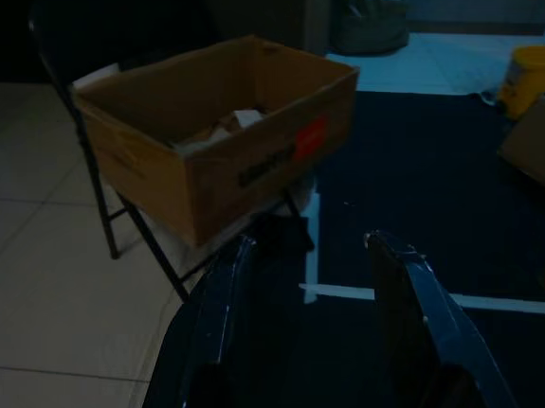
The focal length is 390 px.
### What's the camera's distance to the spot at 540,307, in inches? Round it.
37 in

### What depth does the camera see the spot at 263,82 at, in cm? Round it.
94 cm

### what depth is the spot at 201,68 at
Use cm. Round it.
83 cm

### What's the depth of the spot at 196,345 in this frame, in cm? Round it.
7 cm

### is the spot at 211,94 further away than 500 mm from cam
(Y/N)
Y

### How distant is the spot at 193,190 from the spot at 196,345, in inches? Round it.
19 in

